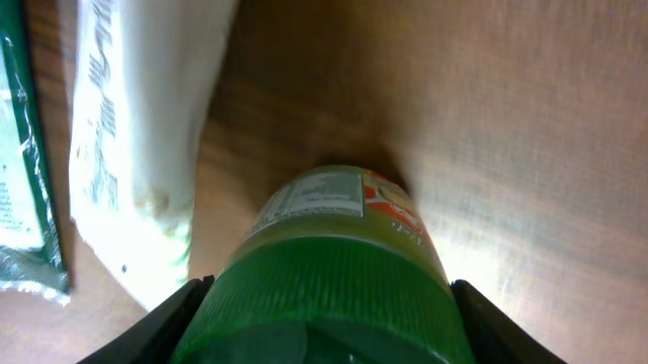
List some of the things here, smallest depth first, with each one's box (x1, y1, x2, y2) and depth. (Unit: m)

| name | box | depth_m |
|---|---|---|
| white plastic packet | [69, 0, 237, 310] | 0.078 |
| green plastic packet | [0, 0, 69, 304] | 0.169 |

